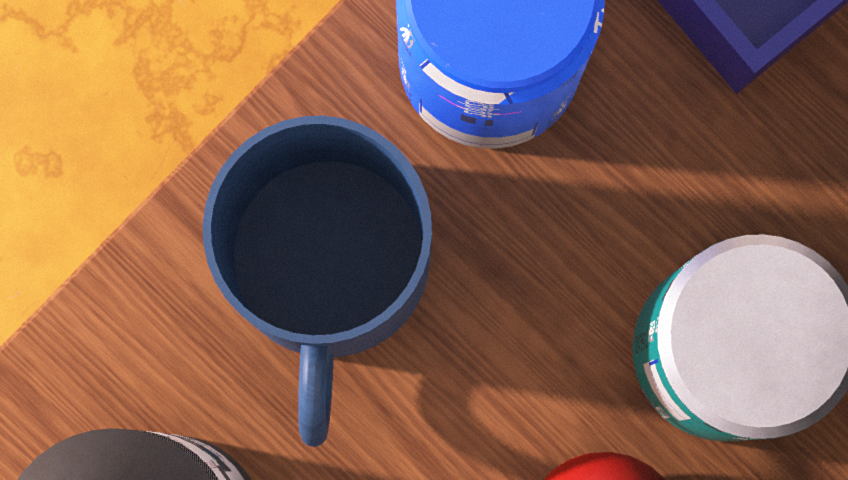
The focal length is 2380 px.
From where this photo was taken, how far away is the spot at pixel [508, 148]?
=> about 973 mm
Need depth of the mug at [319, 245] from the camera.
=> about 965 mm
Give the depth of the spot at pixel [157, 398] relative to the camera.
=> about 963 mm
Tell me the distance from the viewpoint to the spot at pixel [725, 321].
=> about 857 mm
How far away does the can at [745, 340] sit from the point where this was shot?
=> about 856 mm
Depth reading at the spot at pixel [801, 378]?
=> about 855 mm
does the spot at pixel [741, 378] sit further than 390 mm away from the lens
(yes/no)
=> yes
